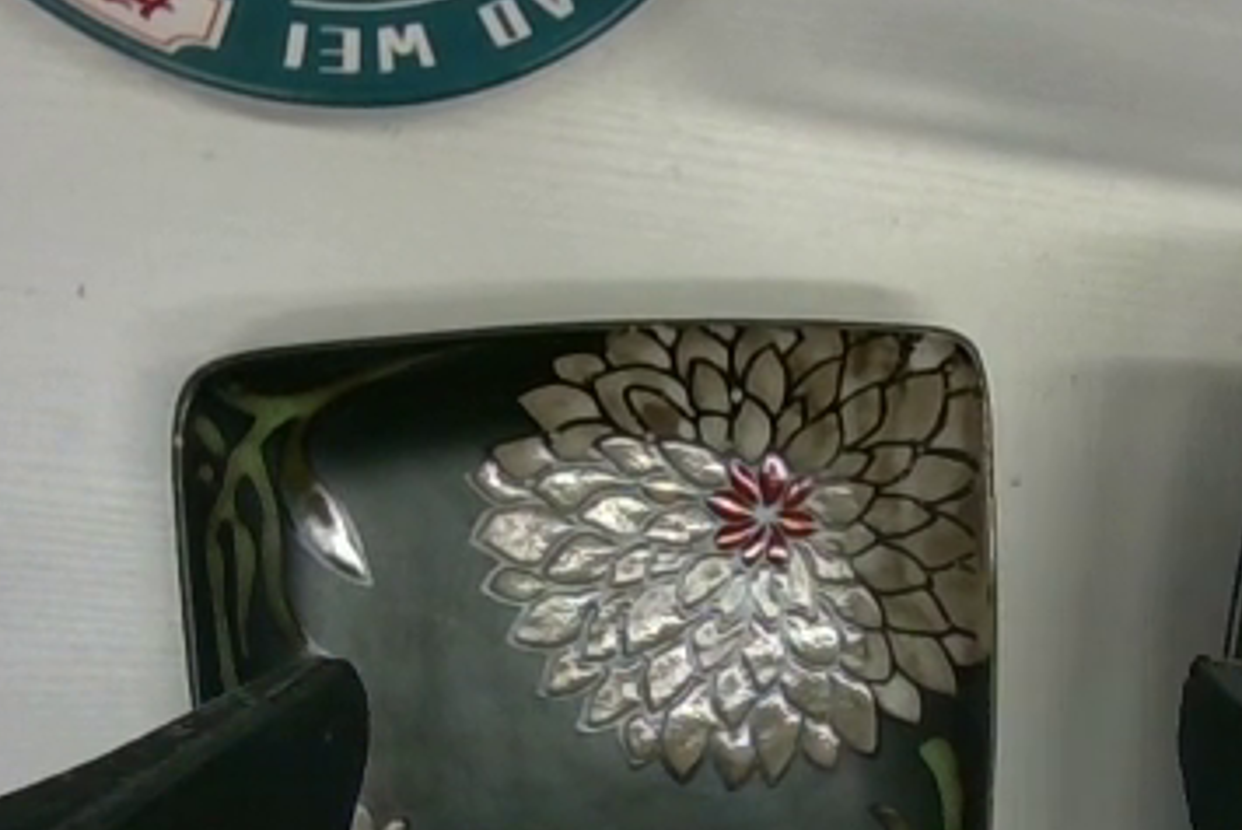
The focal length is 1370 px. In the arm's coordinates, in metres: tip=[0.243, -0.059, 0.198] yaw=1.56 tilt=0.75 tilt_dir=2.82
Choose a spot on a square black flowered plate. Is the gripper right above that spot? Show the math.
Square black flowered plate: pixel (652, 583)
Spot straight below the gripper: (591, 469)
Error right in the picture ≈ 0.014 m
Error up in the picture ≈ -0.030 m
Picture right, in the arm's axes = (cos(yaw), sin(yaw)) = (cos(1.56), sin(1.56)) = (0.011, 1.000)
Picture up, in the arm's axes = (-sin(yaw), cos(yaw)) = (-1.000, 0.011)
Move = error right × picture right + error up × picture up = 0.014 × (0.011, 1.000) + (-0.030) × (-1.000, 0.011) = (0.030, 0.014) m
New position = tip + move = (0.243, -0.059) + (0.030, 0.014) = (0.273, -0.045) m
Distance to move = √(0.030² + 0.014²) = 0.033 m
Lined up (within 0.02 m)? 0.033 ≥ 0.02, so no
